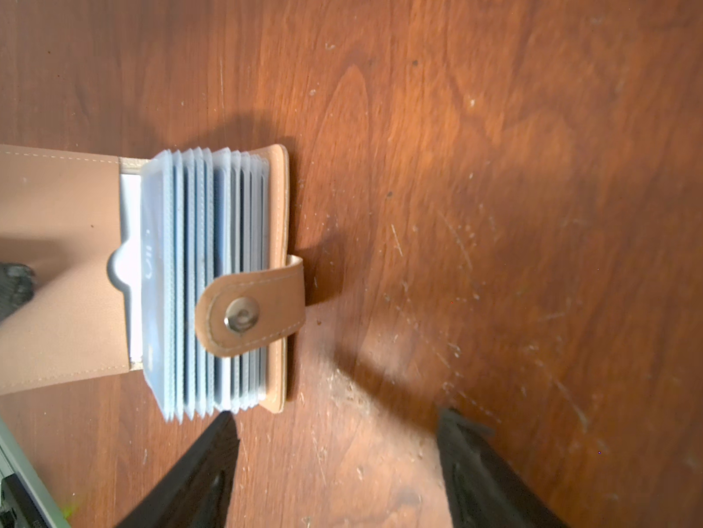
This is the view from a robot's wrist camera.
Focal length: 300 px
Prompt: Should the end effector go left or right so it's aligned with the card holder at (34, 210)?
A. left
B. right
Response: A

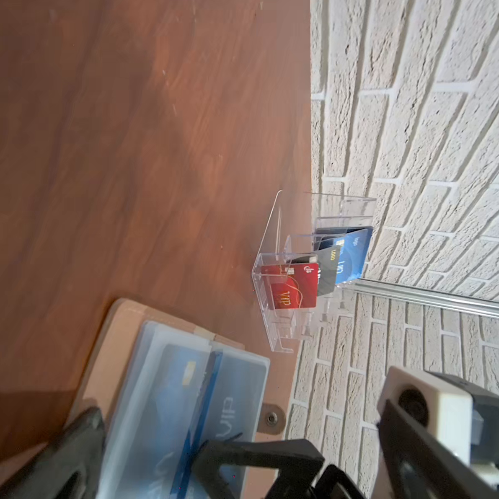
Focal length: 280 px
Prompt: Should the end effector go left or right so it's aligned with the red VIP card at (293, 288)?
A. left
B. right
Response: B

